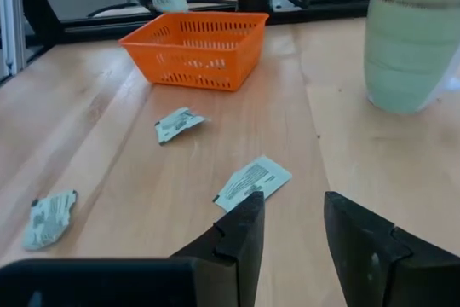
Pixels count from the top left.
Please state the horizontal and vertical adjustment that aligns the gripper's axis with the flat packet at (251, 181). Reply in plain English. The gripper should go 2.2 cm left and 4.1 cm down.
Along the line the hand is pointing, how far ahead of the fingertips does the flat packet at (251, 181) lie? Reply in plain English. About 10.3 cm.
